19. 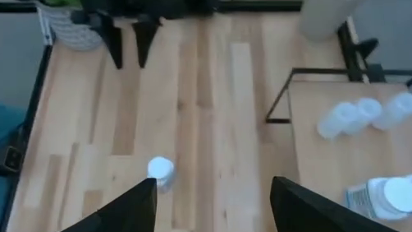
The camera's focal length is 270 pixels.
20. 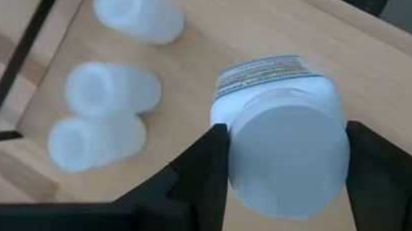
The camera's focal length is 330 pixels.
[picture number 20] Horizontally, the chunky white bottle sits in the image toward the left.
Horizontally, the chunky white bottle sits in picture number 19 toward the right.
